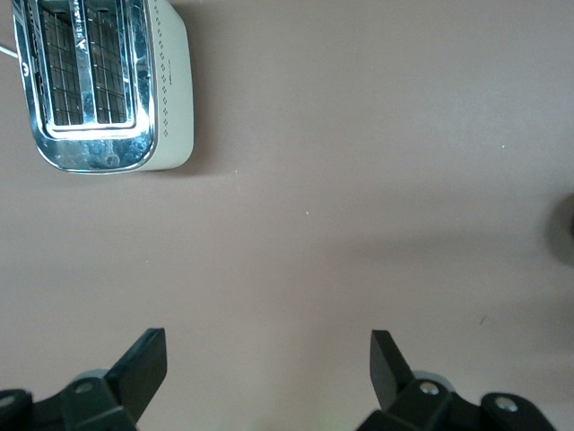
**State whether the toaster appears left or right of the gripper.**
left

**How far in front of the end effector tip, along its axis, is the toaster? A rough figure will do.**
about 0.27m

